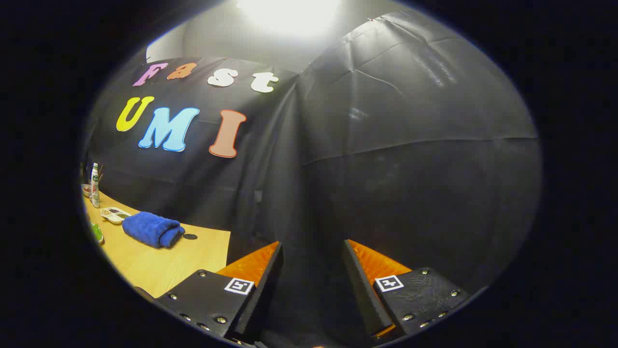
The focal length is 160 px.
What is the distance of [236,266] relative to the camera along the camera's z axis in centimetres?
7.8

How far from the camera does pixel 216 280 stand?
0.167 feet

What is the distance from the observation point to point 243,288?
50mm

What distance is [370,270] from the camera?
2.99 inches

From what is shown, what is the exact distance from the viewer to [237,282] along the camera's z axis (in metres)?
0.05

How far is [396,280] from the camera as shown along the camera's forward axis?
5.3 centimetres

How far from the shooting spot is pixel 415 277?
0.05m
